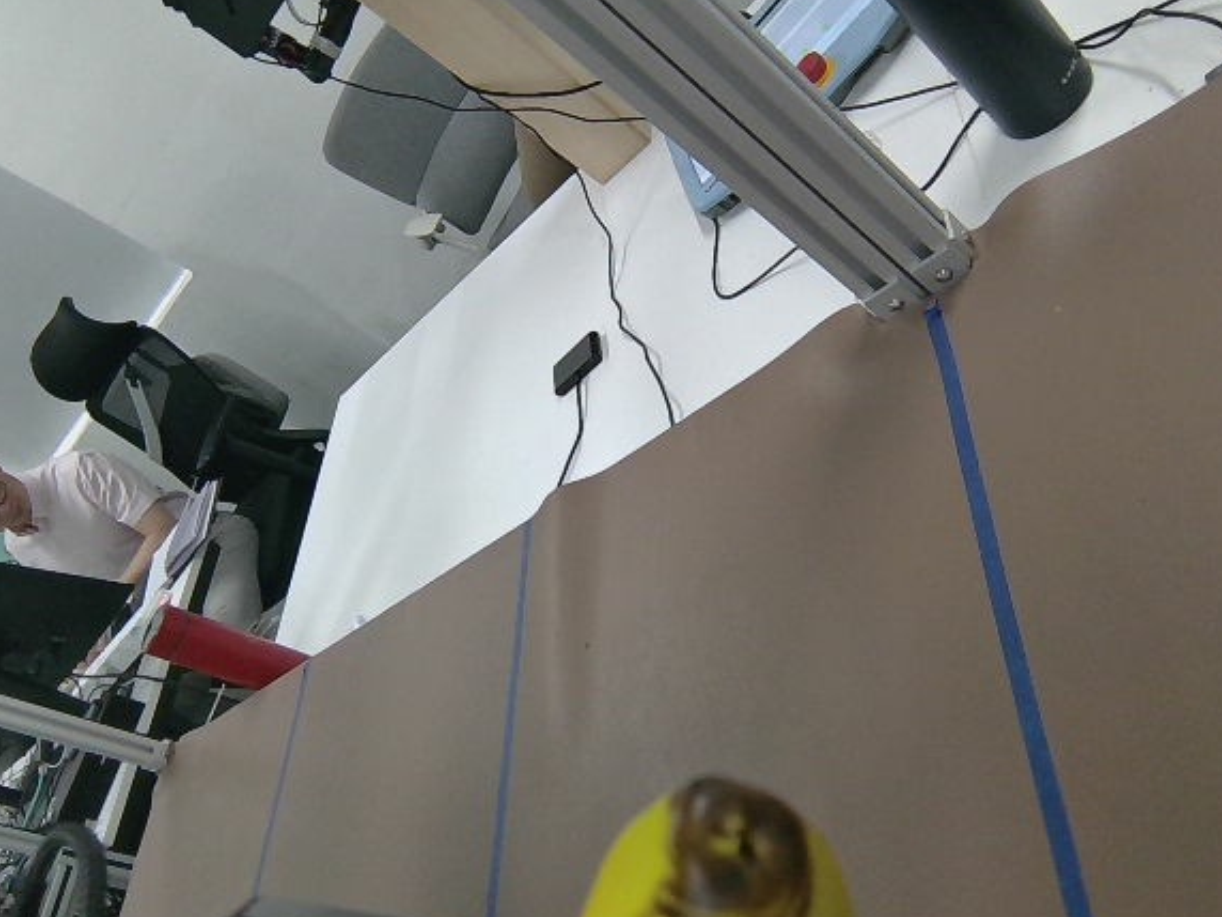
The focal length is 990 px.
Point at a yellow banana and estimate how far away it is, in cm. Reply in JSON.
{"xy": [718, 900], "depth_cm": 13.7}
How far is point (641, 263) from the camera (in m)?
1.126
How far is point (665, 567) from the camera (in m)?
0.683
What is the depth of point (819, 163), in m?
0.523
